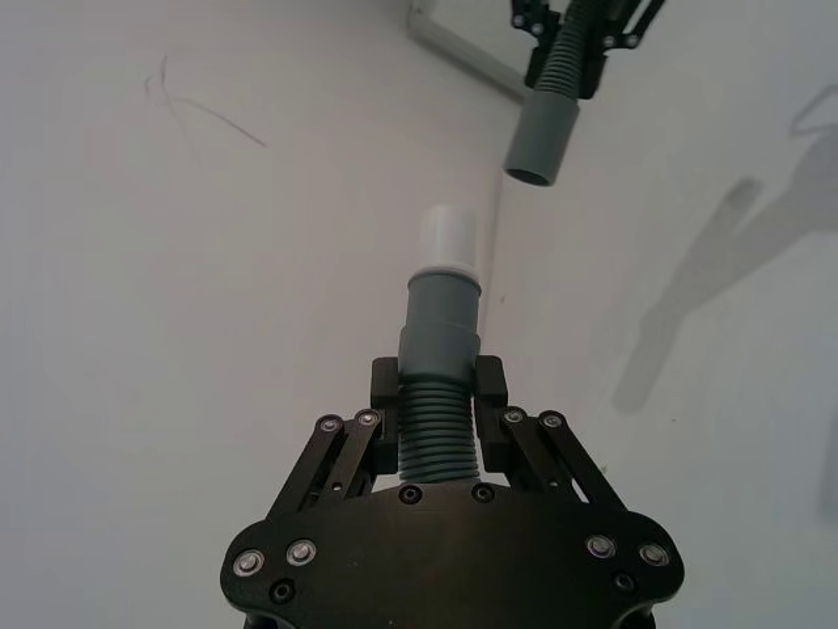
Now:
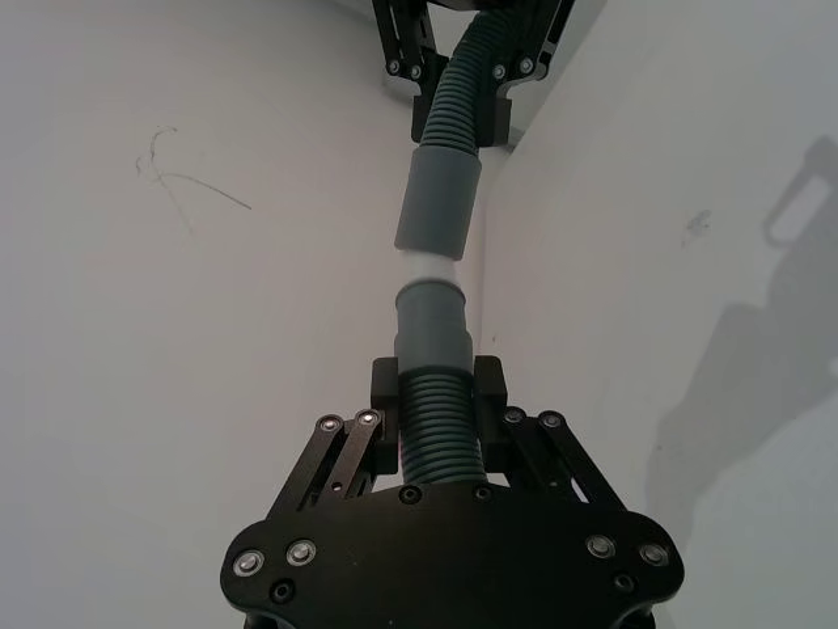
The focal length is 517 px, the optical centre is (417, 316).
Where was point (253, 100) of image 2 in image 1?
[270, 28]
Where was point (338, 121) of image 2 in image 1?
[358, 60]
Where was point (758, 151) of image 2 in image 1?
[812, 123]
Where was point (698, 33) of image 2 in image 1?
out of view
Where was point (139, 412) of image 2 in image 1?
[138, 343]
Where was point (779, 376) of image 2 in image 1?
[815, 358]
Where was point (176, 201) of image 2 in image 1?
[184, 128]
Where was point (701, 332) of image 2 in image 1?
[730, 307]
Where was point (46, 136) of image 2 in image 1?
[49, 45]
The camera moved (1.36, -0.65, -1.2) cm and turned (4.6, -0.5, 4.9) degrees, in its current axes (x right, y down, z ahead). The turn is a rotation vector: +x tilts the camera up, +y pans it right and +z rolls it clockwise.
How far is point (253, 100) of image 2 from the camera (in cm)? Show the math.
In image 1: (270, 28)
Lens distortion: small
With the camera's turn undone = (270, 28) rotated by (-4.6, 0.5, -4.9) degrees = (259, 93)
Parallax in y = 93 - 100 = -7 px, too small to triangulate
Depth ≈ 80.4 cm
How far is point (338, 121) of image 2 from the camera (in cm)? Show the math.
In image 1: (358, 60)
Lens distortion: small
With the camera's turn undone = (358, 60) rotated by (-4.6, 0.5, -4.9) degrees = (345, 115)
Parallax in x = 345 - 338 = 7 px, too small to triangulate
Depth ≈ 86.8 cm
